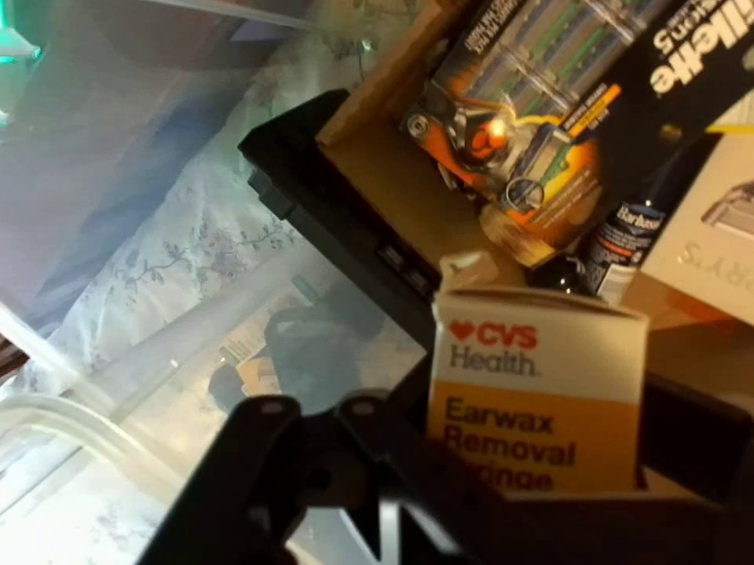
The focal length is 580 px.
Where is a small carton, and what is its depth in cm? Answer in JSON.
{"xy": [528, 410], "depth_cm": 12.8}
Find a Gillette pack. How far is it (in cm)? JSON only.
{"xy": [580, 85], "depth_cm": 29.9}
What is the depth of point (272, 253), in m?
0.465
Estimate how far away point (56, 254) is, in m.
0.442
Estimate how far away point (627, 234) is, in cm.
34.1
